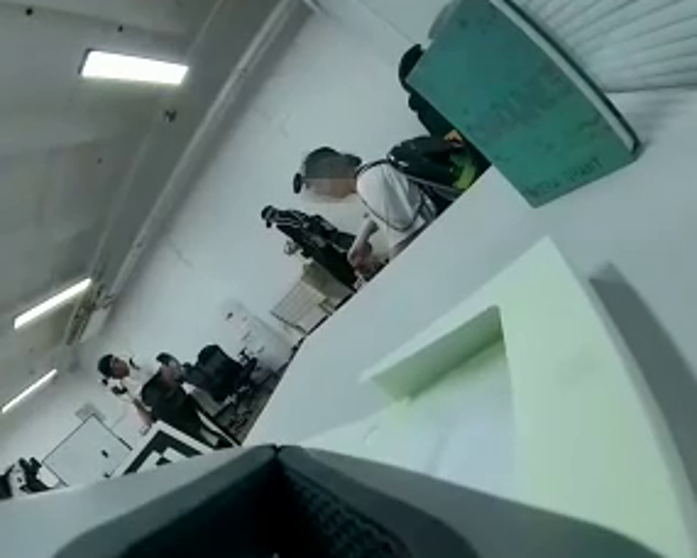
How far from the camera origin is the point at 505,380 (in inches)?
11.94

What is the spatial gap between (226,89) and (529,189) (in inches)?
169.13

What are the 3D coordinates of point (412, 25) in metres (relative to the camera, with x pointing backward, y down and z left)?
(-1.401, -1.071, -0.302)

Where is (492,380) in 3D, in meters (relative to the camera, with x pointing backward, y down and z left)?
(-0.316, 0.088, -0.128)

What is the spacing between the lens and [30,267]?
3983 millimetres

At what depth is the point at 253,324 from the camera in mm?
5293

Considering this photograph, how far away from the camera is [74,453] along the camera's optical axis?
423.4cm

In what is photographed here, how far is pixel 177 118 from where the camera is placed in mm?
4093

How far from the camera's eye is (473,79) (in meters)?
0.413

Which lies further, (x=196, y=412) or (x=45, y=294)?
(x=45, y=294)

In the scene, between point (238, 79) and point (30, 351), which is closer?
point (238, 79)

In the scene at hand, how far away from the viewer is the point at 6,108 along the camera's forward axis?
2275 mm

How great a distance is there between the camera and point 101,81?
3.086 m

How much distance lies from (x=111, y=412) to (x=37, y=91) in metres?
4.965

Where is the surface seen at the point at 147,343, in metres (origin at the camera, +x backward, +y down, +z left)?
(-5.617, 1.130, 3.360)

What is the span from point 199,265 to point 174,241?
1.789ft

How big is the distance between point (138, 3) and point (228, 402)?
5.143 metres

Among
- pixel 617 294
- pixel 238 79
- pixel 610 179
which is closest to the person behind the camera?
pixel 617 294

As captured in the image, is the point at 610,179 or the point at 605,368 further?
the point at 610,179

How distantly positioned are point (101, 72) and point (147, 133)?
235.4 cm

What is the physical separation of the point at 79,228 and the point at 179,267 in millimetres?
1622

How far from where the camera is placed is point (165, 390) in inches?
103.95

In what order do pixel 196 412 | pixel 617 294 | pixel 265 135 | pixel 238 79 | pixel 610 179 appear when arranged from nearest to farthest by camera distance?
1. pixel 617 294
2. pixel 610 179
3. pixel 196 412
4. pixel 238 79
5. pixel 265 135
